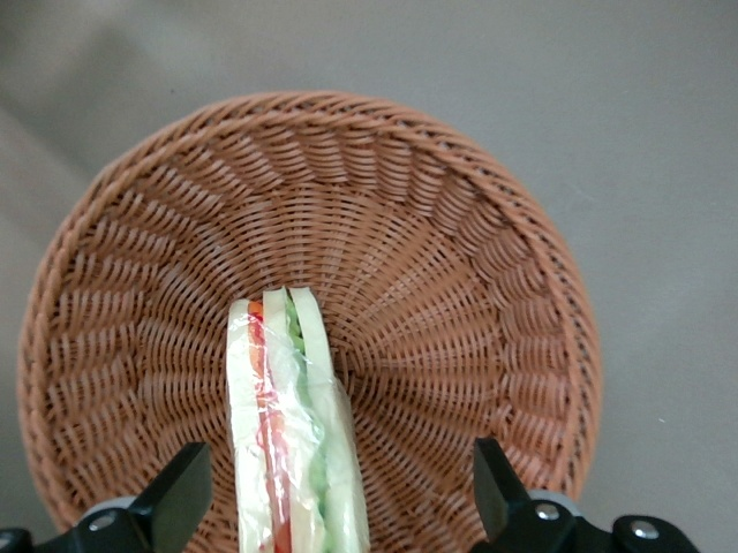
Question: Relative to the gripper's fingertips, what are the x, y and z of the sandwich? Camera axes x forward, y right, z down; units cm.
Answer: (1.9, -1.8, 2.7)

